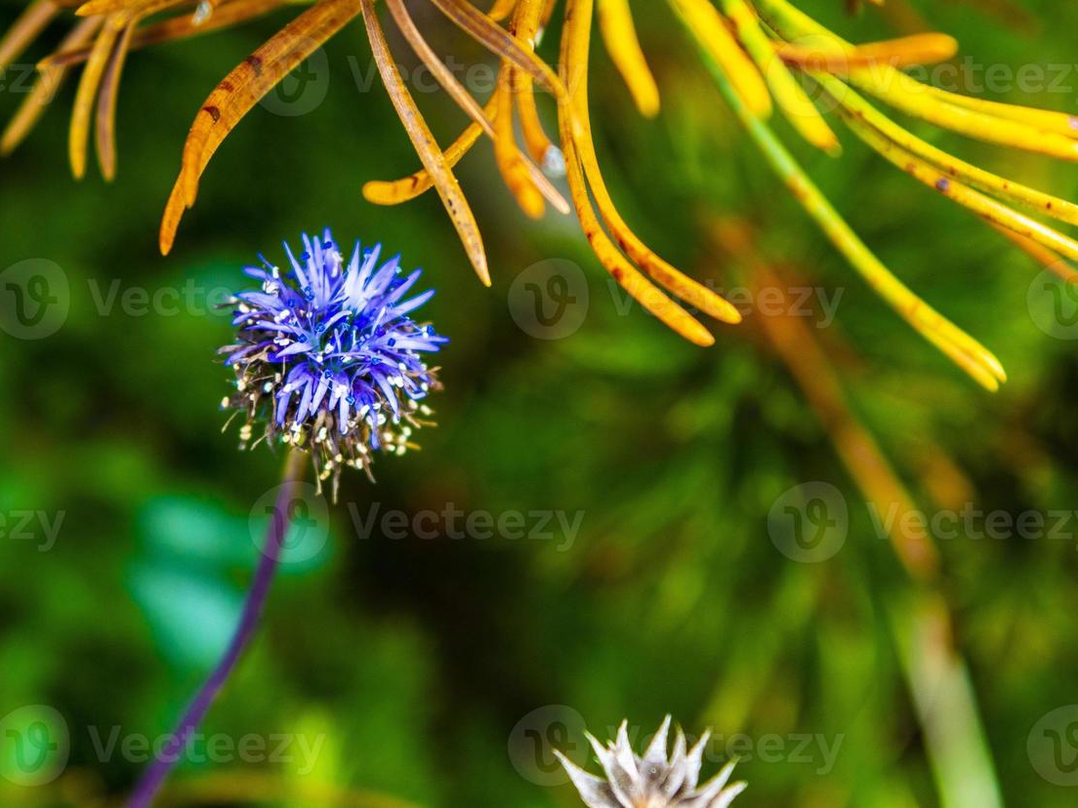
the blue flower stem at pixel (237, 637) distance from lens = 126 mm
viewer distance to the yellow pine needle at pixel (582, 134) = 113 mm
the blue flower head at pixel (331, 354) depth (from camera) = 113 mm
